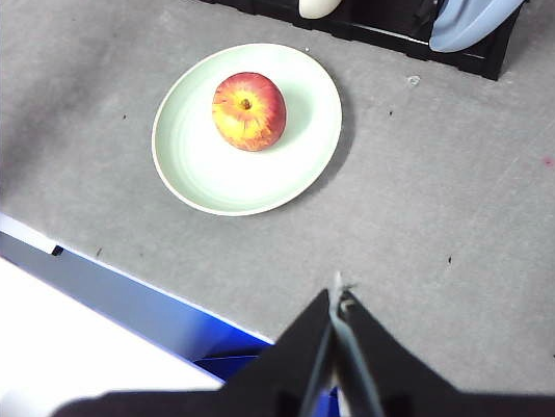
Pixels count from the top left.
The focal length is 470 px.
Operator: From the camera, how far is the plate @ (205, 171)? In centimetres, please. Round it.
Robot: ~48 centimetres
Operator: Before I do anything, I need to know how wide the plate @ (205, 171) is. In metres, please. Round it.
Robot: ~0.20 metres
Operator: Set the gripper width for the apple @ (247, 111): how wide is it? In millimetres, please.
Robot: ~68 millimetres
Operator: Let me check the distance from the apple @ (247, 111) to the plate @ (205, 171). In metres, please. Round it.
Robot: ~0.09 metres
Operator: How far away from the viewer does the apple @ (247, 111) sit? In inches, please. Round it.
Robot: ~17 inches
